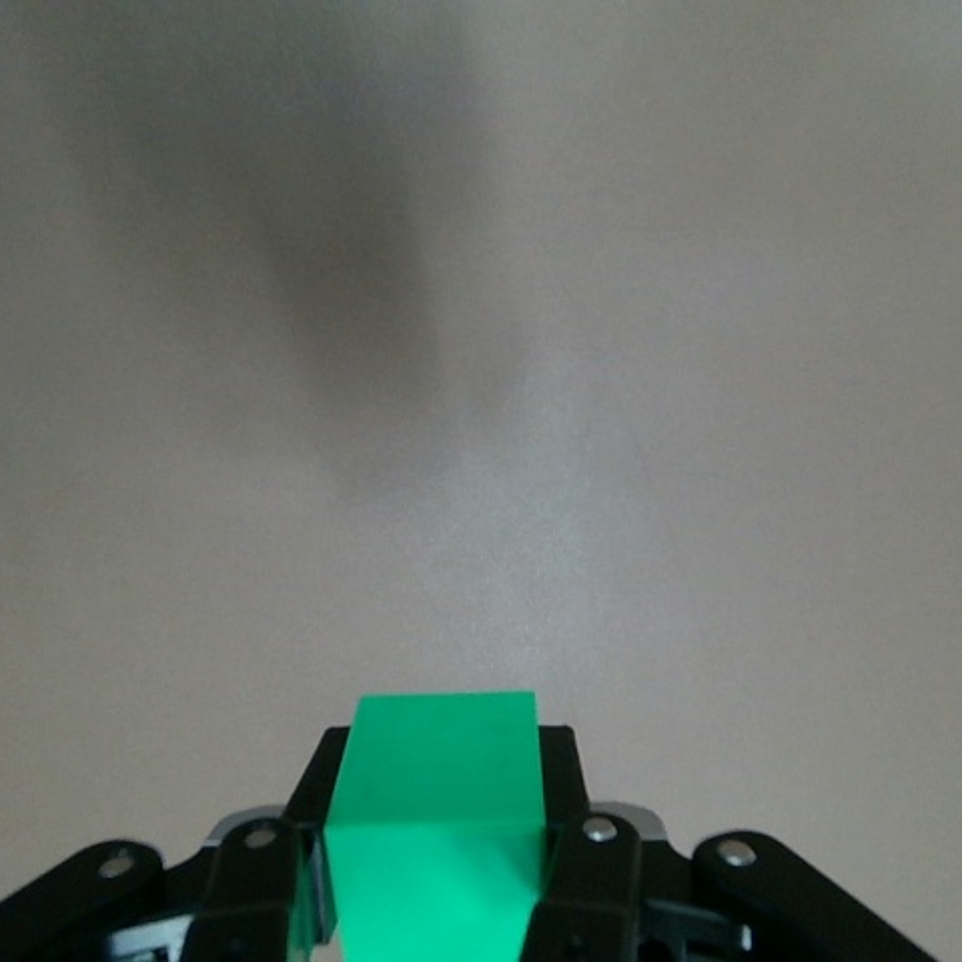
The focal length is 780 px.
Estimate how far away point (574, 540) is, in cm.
32.9
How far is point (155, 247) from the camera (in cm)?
28.4
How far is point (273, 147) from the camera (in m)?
0.278
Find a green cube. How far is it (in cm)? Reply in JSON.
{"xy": [441, 826], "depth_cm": 11.7}
